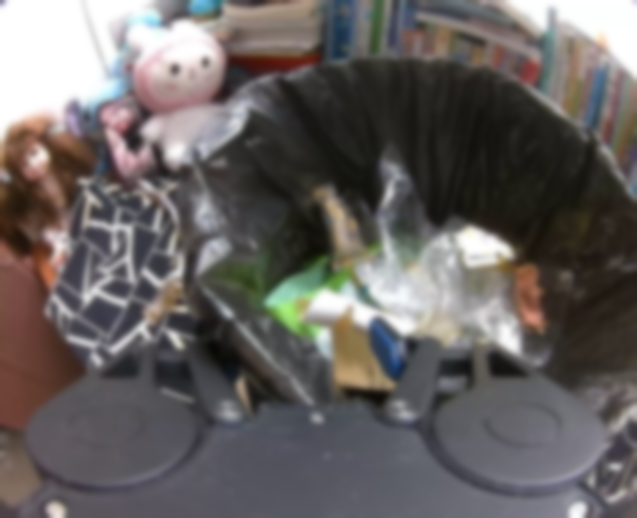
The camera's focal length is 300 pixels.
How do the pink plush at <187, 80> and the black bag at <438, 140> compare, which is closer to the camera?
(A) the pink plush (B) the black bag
B
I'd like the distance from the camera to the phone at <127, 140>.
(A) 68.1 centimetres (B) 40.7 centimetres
B
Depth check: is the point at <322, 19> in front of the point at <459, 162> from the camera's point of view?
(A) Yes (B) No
B
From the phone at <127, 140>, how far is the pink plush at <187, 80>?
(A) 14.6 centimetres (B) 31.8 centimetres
A
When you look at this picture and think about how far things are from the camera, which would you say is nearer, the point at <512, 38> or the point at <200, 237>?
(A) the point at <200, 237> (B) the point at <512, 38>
A
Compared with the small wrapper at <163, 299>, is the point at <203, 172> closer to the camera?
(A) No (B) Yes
B
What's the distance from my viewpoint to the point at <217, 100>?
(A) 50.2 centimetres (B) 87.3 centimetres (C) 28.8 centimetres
A
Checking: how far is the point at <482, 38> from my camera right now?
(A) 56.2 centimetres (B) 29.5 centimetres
B
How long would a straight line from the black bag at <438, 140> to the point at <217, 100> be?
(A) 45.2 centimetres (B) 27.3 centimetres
A
